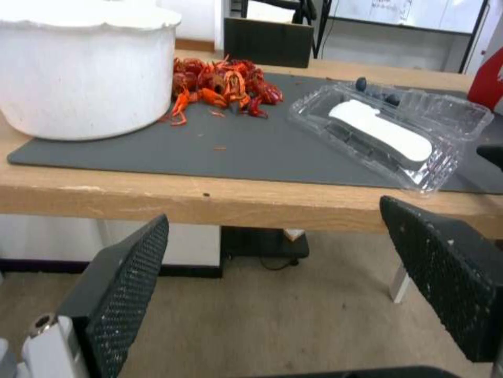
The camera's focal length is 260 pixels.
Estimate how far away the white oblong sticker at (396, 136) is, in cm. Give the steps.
True size ≈ 12.2 cm
Opposite edges: (338, 105), (430, 154)
Size in pixels = √((430 - 338)² + (154 - 105)²) = 104 px
Distance = focal length × true size / size in pixels = 260 × 12.2 / 104 = 30.5 cm
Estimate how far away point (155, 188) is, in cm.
22.1
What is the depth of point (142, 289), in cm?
9.4
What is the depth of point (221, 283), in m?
1.165
